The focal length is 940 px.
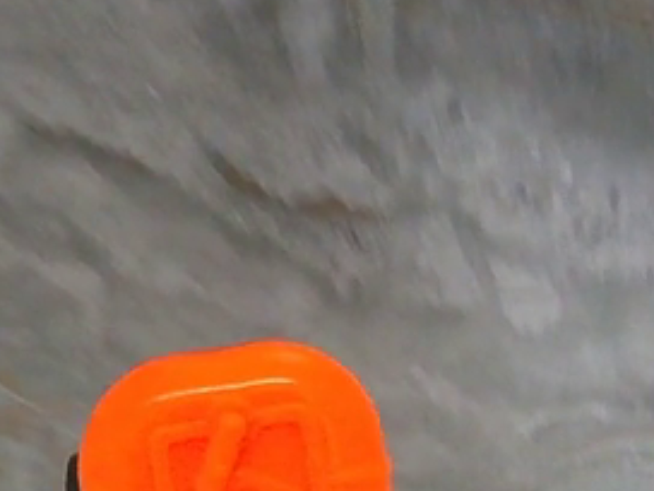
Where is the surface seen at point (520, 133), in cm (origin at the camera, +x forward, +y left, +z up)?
(20.3, -4.0, 2.3)

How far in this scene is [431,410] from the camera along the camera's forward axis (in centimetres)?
18.6

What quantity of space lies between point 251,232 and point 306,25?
48 millimetres

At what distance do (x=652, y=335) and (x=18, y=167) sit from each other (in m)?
0.14

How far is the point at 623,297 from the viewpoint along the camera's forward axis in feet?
0.63

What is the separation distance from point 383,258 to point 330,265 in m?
0.01

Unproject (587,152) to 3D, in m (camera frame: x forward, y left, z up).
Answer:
(0.202, -0.053, 0.018)

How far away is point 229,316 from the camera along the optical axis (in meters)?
0.19

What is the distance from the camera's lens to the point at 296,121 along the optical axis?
20.4 cm

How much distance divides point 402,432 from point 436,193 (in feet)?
0.16

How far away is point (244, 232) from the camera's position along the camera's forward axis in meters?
0.20

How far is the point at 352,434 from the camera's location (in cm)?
7.7

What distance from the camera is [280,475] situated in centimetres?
7.4

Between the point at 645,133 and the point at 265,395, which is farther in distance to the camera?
the point at 645,133

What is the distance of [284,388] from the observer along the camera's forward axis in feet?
0.25

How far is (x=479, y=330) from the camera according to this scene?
191 mm

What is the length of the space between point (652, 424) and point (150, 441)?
0.14m

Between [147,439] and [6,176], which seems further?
[6,176]

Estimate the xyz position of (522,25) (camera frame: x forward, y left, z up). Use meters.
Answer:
(0.210, -0.041, 0.046)

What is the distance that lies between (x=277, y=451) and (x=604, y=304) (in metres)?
0.13
